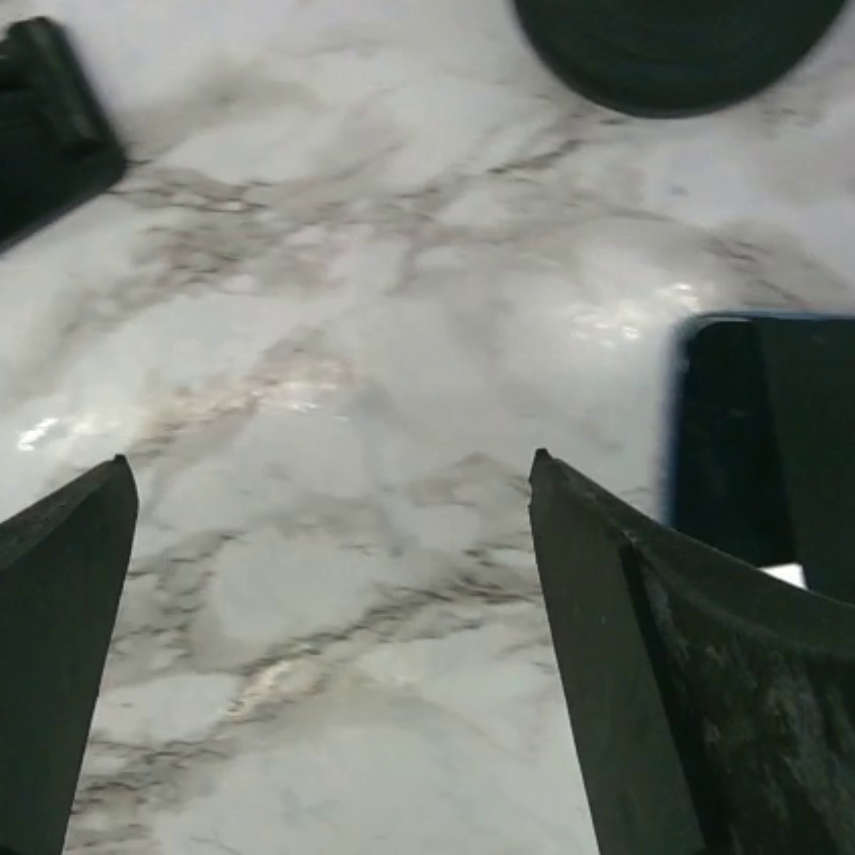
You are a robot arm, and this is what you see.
What lateral offset separates the phone near (791, 401) from the gripper's fingertips, in cm?

About 14.4cm to the right, I think.

Tell me the distance from the camera to the phone near (791, 401). [cm]

Roughly 25.3cm from the viewpoint.

